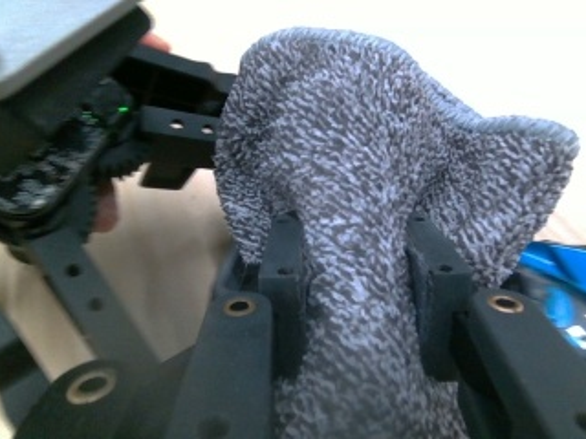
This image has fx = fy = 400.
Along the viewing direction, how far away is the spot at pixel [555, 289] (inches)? About 4.2 in
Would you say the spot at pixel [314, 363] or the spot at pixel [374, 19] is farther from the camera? The spot at pixel [374, 19]
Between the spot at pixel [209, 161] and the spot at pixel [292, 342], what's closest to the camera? The spot at pixel [292, 342]
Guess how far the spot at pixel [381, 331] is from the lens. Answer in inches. About 2.9 in
